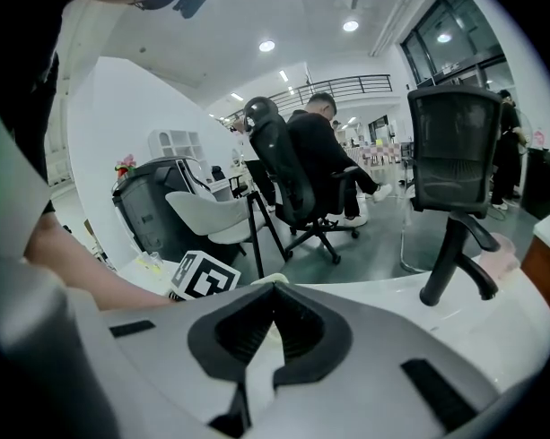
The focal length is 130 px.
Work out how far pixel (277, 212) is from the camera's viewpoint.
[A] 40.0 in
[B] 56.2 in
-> [A] 40.0 in
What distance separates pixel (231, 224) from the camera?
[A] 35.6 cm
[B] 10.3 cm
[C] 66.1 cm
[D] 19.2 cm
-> [C] 66.1 cm
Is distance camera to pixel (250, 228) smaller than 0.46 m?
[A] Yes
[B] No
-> [B] No
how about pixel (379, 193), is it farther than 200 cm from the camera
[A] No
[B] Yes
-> [A] No
